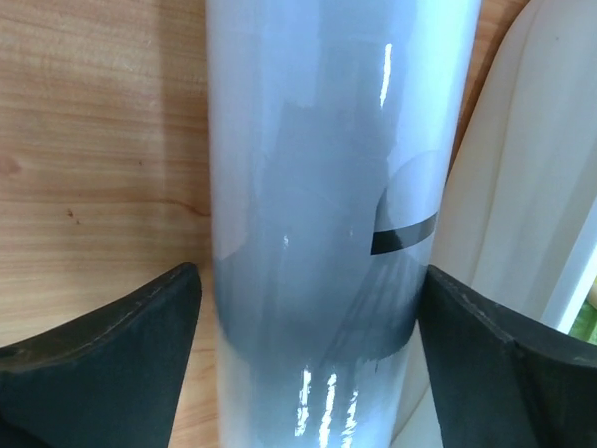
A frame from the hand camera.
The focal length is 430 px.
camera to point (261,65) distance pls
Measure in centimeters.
I'd say 8.7 centimeters.
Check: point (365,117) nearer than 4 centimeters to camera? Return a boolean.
False
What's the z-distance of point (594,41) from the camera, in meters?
Maybe 0.133 meters.
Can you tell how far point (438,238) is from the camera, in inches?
7.7 inches from the camera.
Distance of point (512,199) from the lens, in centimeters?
It's 15.5 centimeters away.
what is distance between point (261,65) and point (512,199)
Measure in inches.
Straight line: 4.4 inches.
